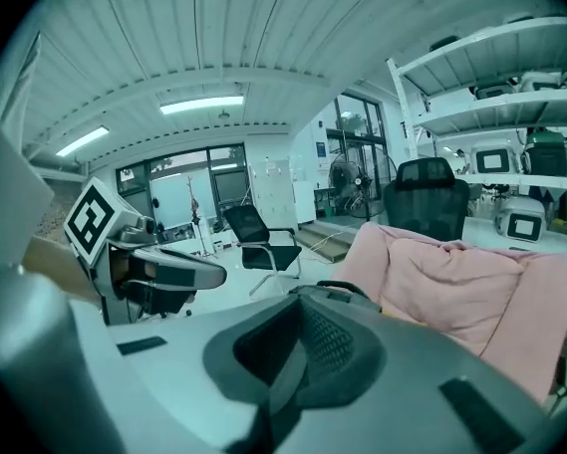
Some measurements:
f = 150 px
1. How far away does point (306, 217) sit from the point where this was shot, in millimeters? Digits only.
3794
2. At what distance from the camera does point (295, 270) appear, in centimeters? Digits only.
206.8
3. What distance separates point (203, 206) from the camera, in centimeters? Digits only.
374.3
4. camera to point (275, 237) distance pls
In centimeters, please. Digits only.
343.5
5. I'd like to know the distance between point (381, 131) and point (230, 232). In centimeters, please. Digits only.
738.8
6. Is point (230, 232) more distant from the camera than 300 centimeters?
Yes.
